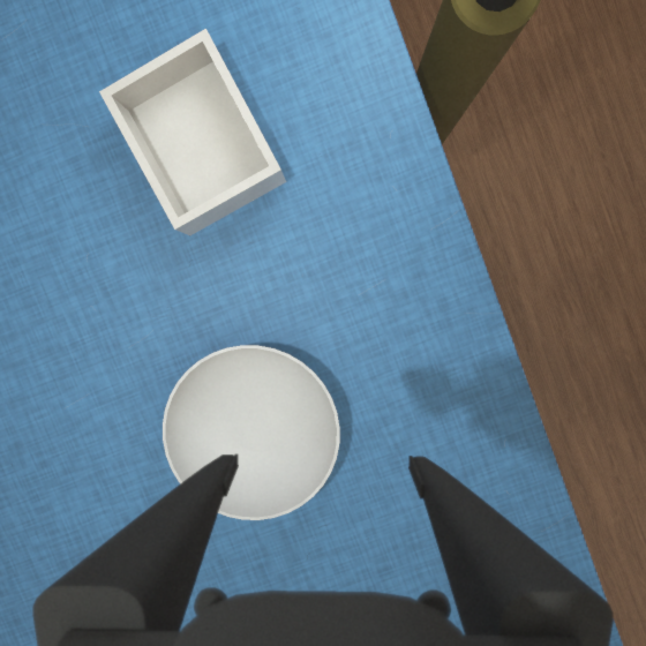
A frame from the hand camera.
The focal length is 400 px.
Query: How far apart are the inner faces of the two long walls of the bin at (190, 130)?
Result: 10 centimetres
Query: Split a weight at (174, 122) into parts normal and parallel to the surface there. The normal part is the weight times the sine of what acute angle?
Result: 90 deg
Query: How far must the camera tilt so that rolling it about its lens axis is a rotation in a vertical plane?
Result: 86 deg
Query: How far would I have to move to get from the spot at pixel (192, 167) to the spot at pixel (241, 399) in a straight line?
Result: 25 centimetres
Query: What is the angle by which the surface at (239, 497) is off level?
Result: 55 deg
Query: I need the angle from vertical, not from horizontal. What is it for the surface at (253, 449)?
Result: 88 deg
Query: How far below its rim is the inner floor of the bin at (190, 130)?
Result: 3 centimetres
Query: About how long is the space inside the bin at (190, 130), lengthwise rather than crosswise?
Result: 13 centimetres
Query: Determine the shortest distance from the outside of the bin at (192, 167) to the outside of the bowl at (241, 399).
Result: 13 centimetres
